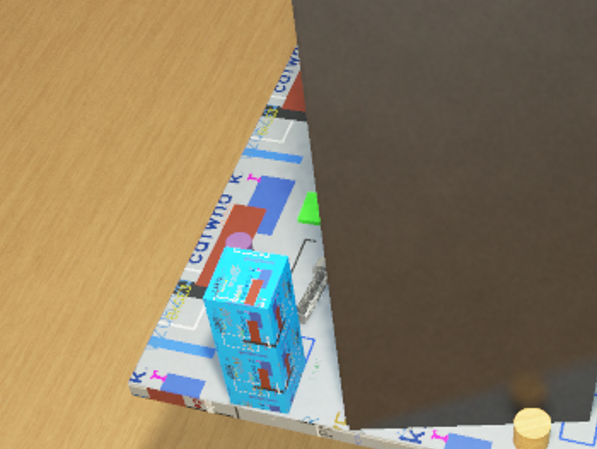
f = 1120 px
(1) i need the depth for the box at column 256, row 328
[a] 61 centimetres [b] 117 centimetres
Solution: b
(2) What is the depth value of the cylinder at column 531, row 431?
[a] 230 centimetres [b] 119 centimetres
Solution: b
(3) I want to know how far the bolt at column 312, row 291 is from the camera.
[a] 228 centimetres [b] 137 centimetres [c] 83 centimetres
Solution: b
